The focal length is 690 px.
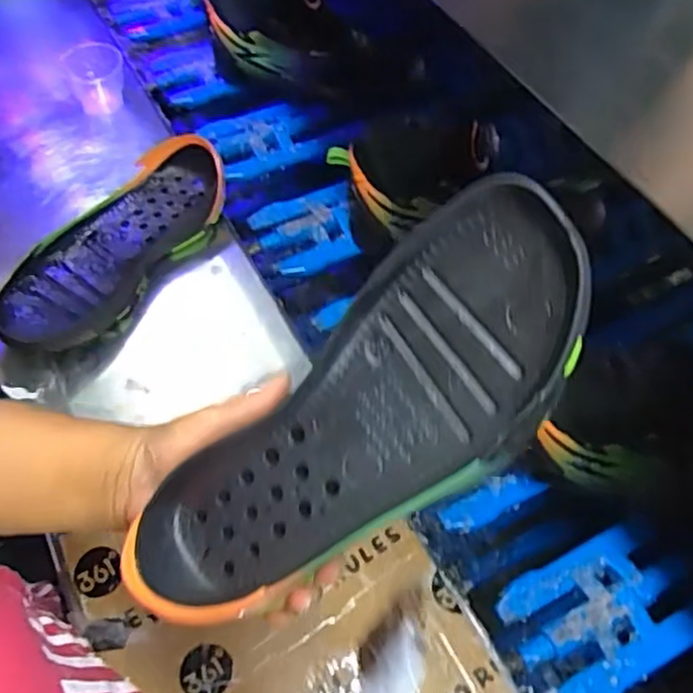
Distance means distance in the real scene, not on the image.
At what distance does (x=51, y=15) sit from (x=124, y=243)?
0.807 metres

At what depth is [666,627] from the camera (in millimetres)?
508

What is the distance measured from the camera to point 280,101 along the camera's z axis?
2.596 ft

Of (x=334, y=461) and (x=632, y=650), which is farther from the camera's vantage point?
(x=632, y=650)

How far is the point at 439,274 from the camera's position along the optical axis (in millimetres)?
323

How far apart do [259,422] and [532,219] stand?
156 mm

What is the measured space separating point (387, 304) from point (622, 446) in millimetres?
263

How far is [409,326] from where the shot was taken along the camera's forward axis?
0.329m

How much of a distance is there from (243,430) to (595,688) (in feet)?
1.064

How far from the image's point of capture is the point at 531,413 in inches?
11.26

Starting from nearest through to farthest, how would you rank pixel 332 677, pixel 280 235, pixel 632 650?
pixel 332 677 → pixel 632 650 → pixel 280 235

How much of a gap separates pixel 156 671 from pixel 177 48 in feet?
2.371

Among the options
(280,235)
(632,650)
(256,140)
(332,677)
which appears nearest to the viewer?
(332,677)

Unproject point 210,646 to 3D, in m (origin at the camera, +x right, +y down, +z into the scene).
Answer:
(-0.090, 0.196, 0.449)

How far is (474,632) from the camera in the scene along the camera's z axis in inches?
18.04

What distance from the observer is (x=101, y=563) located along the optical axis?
1.539ft

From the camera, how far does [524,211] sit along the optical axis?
29.2cm

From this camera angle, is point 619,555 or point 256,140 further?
point 256,140

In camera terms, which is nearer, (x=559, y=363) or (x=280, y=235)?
(x=559, y=363)

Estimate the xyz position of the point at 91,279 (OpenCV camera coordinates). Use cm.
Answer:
(-22.3, -5.9, 59.5)

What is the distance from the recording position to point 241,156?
756 mm

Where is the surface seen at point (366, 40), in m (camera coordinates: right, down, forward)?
(0.021, -0.337, 0.772)

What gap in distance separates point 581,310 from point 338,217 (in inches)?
17.80
